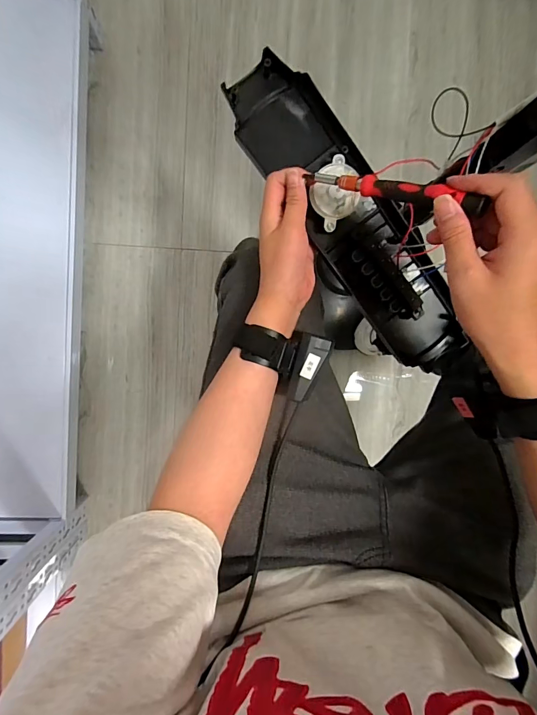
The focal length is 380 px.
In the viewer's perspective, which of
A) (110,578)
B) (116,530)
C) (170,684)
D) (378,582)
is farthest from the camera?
(378,582)

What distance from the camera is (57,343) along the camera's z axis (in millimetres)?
802

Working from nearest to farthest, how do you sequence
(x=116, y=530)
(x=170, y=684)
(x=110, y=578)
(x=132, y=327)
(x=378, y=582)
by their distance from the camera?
(x=170, y=684) < (x=110, y=578) < (x=116, y=530) < (x=378, y=582) < (x=132, y=327)

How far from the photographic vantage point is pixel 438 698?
9.63 inches

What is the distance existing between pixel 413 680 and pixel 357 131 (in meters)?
1.084

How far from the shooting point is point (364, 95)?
0.974 meters

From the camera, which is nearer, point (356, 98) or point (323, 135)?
point (323, 135)

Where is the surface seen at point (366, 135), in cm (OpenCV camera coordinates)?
(25.1, -57.1, 97.5)

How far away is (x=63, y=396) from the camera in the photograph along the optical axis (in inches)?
31.57

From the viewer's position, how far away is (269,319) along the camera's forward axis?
36.6 centimetres

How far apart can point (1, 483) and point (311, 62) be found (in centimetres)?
124.6

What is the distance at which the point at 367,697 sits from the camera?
0.889 feet

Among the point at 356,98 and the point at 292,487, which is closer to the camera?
the point at 292,487

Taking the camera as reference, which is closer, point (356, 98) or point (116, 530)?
point (116, 530)

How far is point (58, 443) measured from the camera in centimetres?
80.1

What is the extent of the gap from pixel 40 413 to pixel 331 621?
0.724 m

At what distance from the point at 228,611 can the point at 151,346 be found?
683 millimetres

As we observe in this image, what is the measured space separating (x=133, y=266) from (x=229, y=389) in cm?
70.3

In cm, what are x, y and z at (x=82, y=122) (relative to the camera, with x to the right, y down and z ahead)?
(-40.4, -51.3, 82.8)

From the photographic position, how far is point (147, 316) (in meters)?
0.940

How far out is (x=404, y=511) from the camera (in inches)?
16.77

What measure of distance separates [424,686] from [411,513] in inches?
7.32

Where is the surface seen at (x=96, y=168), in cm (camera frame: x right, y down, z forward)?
(-42.3, -46.4, 93.3)
